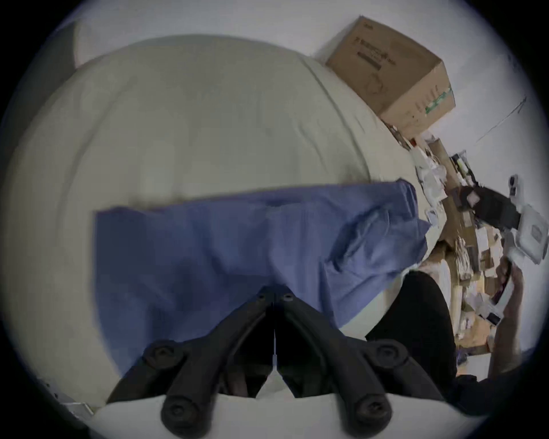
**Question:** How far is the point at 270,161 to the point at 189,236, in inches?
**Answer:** 5.0 inches

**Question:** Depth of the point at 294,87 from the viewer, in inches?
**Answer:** 12.2 inches

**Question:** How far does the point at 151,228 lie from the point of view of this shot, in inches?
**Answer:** 4.3 inches

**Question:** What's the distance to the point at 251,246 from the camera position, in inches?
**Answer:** 5.7 inches

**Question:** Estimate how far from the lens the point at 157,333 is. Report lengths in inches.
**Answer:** 3.6 inches

